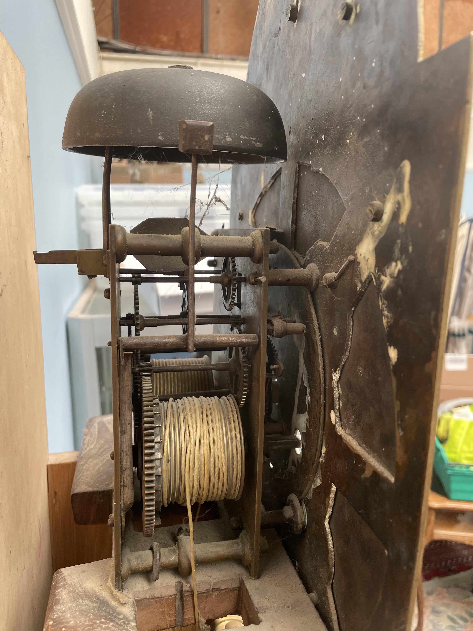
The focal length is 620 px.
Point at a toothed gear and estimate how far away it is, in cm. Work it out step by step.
Pixel: (147, 456)
Opposite edges: (146, 374), (149, 536)
Size in pixels = √((149 - 146)² + (536 - 374)²) = 162 px
Real size ≈ 7.3 cm
Depth = focal length × real size / size in pixels = 620 × 7.3 / 162 = 27.9 cm
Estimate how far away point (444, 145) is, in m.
0.204
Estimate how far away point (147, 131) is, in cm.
25.7
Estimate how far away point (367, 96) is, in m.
0.247
